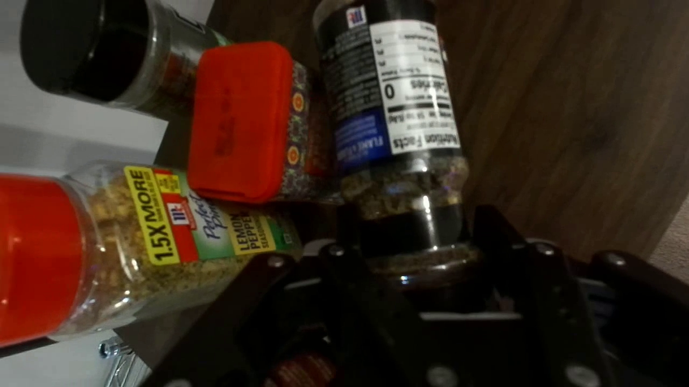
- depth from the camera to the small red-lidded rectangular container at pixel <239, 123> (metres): 0.160
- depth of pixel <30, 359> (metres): 0.397
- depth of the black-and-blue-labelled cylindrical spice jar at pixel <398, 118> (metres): 0.136
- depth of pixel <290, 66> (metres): 0.158
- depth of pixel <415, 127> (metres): 0.136
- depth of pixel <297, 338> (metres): 0.119
